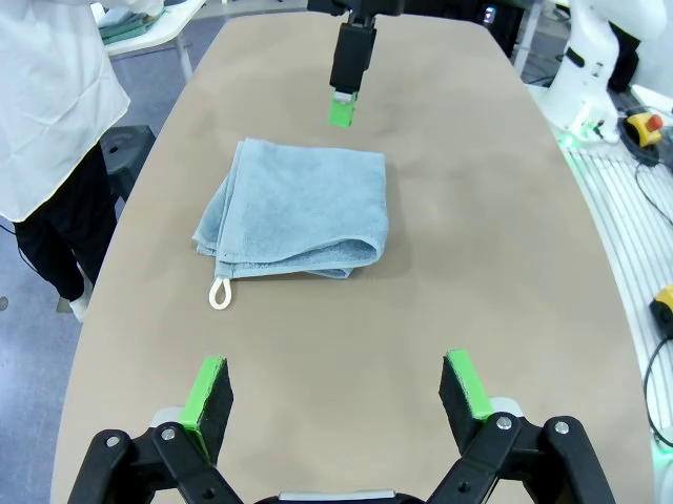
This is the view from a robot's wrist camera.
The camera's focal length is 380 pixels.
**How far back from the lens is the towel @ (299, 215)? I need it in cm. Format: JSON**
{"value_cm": 41.2}

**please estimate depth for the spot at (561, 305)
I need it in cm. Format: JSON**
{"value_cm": 35.3}

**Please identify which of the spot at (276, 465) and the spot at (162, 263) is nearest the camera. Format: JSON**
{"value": "spot at (276, 465)"}

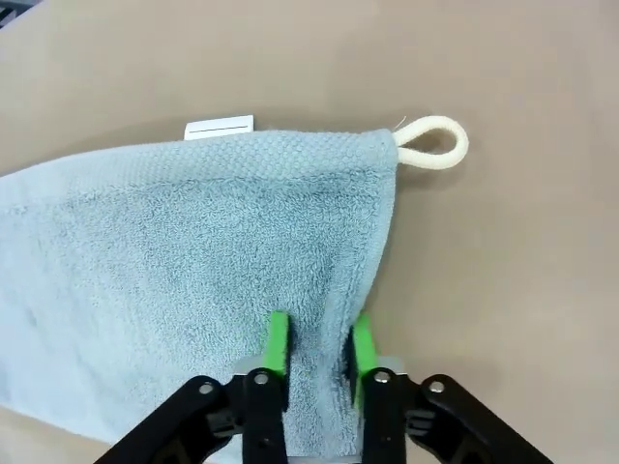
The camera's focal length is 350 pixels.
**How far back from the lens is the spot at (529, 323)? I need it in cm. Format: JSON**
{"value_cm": 14.8}

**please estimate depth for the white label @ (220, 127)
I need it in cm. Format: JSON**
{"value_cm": 13.8}

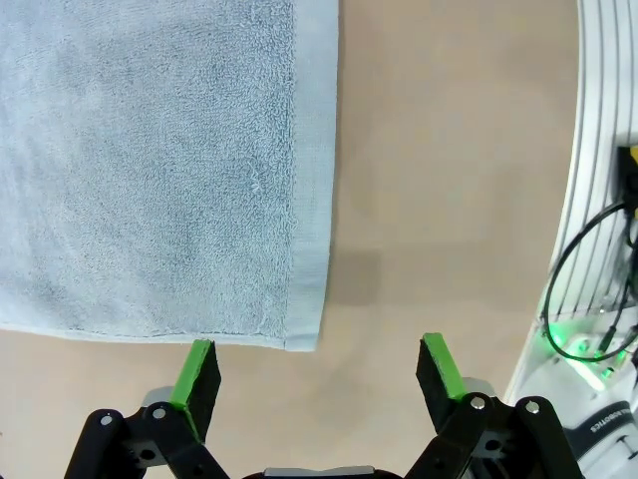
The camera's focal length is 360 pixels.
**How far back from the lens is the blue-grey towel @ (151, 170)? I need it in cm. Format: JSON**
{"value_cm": 15.3}

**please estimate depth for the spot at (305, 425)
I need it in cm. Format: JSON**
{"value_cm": 22.5}

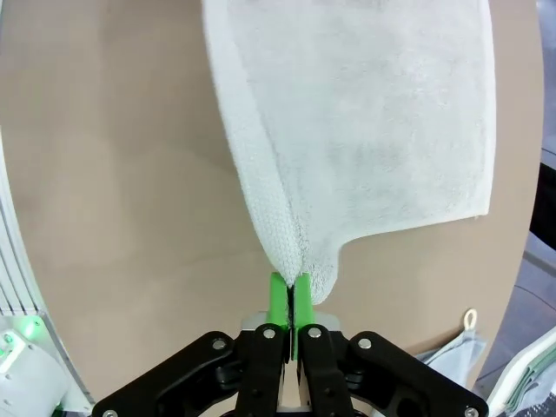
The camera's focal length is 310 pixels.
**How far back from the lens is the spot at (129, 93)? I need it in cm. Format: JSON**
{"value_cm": 20.5}

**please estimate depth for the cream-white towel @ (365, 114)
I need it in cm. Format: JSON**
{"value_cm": 24.7}

